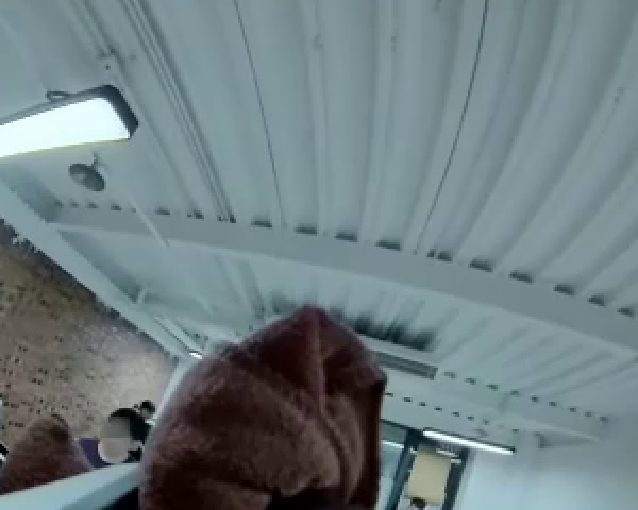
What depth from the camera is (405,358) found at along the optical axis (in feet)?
7.914

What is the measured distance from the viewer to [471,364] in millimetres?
2816

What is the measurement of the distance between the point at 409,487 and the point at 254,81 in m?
4.974

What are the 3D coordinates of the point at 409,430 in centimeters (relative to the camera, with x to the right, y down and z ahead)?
(144.4, 243.1, 442.8)

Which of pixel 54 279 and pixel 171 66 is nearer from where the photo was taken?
pixel 171 66

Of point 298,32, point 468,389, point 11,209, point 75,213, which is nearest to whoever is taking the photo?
point 298,32

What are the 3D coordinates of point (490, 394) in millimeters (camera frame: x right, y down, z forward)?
(1781, 1279, 3098)

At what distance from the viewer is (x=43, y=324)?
2.080 m

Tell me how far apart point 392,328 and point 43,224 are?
9.949 feet

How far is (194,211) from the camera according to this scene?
193.8 cm

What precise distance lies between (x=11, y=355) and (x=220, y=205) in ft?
7.255

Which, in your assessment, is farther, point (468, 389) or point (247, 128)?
point (468, 389)

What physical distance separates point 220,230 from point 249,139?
0.707 metres

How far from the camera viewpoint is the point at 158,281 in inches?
116.49

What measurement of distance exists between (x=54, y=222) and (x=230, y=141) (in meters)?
1.889

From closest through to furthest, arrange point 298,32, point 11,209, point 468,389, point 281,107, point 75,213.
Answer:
point 298,32 < point 281,107 < point 11,209 < point 75,213 < point 468,389

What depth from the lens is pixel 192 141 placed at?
1.439m

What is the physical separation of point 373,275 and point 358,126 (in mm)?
773

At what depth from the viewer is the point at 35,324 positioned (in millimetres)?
1980

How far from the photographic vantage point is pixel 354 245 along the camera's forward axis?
1.844 metres

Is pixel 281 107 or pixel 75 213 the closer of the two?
pixel 281 107

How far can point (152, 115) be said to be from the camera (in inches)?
52.24

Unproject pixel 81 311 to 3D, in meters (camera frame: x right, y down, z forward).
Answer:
(-2.308, 0.509, 2.547)
